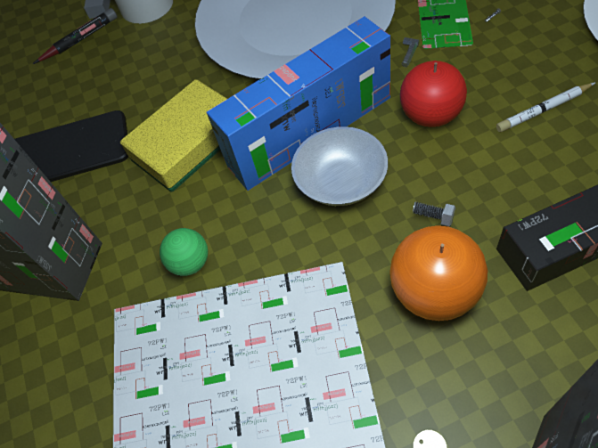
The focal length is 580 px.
**What distance is the hex key at (410, 51) from the camera at?**
Close to 24.9 inches.

**If I'm looking through this camera, how far away is the sponge at (176, 136)?**
It's about 22.8 inches away.

**Identify whichever of the point at (552, 209) and the point at (163, 64) lies farther from the camera.**
I'd go with the point at (163, 64).

**Distance of the point at (383, 87) from the lens?**
Approximately 23.2 inches.

**Can you tell me which is farther away, the point at (198, 237) or the point at (260, 27)?**
My answer is the point at (260, 27).

